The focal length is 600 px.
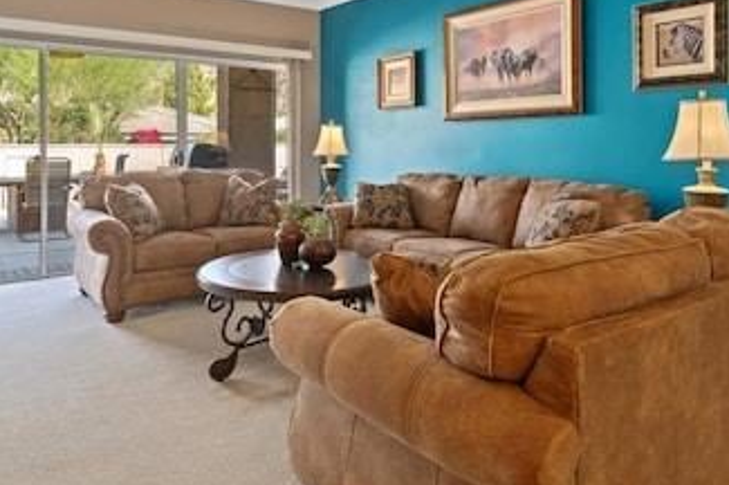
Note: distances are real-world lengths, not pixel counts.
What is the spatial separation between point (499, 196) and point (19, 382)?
315 centimetres

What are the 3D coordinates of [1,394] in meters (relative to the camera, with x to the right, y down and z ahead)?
(-1.70, 0.69, 2.85)

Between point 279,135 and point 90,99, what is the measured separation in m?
1.98

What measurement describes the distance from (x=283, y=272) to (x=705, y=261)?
205 cm

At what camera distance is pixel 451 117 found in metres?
5.05

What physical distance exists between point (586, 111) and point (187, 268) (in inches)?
117

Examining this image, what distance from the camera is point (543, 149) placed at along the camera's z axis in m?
4.40

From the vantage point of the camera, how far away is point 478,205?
14.6ft

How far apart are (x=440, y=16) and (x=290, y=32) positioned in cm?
192

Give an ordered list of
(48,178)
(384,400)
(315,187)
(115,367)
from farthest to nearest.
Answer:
(315,187), (48,178), (115,367), (384,400)

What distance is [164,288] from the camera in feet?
13.8

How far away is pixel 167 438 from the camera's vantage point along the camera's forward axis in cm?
248

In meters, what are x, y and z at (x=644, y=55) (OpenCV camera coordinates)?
(1.71, -1.16, 3.66)

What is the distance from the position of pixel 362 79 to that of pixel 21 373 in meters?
4.06

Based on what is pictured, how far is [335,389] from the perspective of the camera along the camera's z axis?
163cm

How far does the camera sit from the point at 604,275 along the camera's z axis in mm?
1378

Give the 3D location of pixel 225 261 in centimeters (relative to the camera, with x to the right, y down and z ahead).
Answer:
(-82, 9, 353)

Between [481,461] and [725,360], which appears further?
[725,360]

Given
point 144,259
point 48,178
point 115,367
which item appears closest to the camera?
point 115,367

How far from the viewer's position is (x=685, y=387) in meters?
1.48

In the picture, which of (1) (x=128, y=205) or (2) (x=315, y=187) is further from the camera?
(2) (x=315, y=187)

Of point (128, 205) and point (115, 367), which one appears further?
point (128, 205)

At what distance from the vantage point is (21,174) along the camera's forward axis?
5.41m
